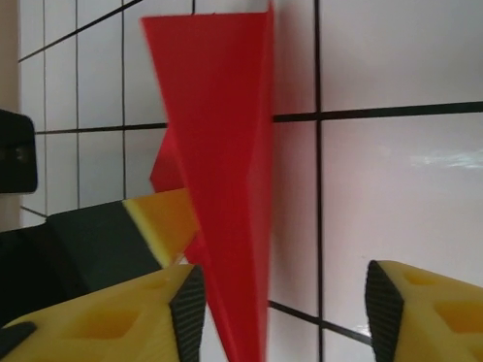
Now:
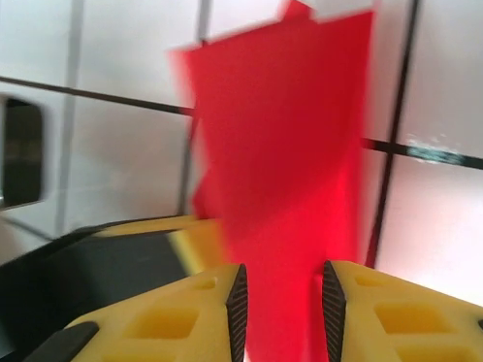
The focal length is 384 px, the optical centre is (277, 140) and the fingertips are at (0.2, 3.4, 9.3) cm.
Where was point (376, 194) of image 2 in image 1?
[314, 159]
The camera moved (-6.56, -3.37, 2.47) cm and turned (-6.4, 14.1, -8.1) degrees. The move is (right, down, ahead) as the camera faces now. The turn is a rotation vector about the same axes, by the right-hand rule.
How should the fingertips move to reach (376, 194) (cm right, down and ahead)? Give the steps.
Same point in image 1: (314, 159)
Lens distortion: small
Without the rotation = (314, 159) rotated by (6.4, -14.1, 8.1) degrees = (219, 114)
Parallax in x = 219 − 376 = -157 px
Pixels from centre = 219 − 277 = -58 px
Depth = (focal length × move right − pixels from centre × move ahead) ÷ parallax = (384 × (-6.56) − (-58) × 2.47) ÷ (-157) = (-2519.04 − (-143.26)) ÷ (-157) = -2375.78 ÷ (-157) = 15.1 cm
Right of the camera = (x − centre x) × depth ÷ focal length = (376 − 277) × 15.1 ÷ 384 = 3.9 cm
Down from the camera = (y − centre y) × depth ÷ focal length = (194 − 140) × 15.1 ÷ 384 = 2.1 cm
From the fingertips = (right, down, depth) − fingertips = (3.9, 2.1, 15.1) − (0.2, 3.4, 9.3) = (3.7, -1.3, 5.8) cm
Is that point where the fingertips would close? no
